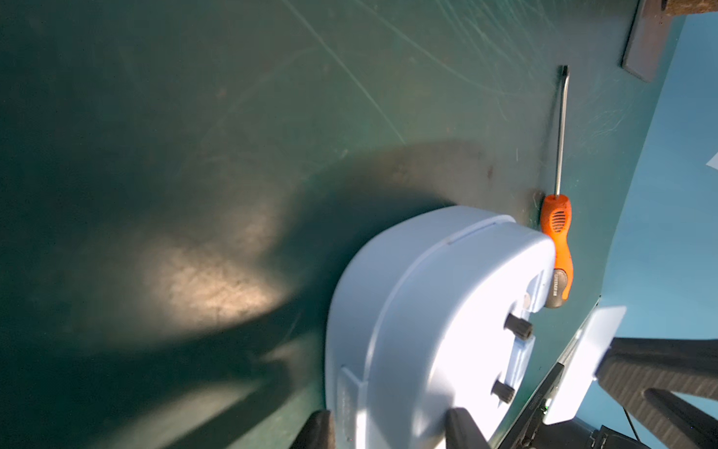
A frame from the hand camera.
* **closer to viewer the small pale cover at 584,356 vs the spot at 520,288:** The spot at 520,288.
* **the spot at 259,2 z distance from camera:** 0.065 metres.
* **dist the small pale cover at 584,356 to the spot at 439,429:** 0.081 metres.
* **the spot at 439,429 depth:** 0.083 metres.
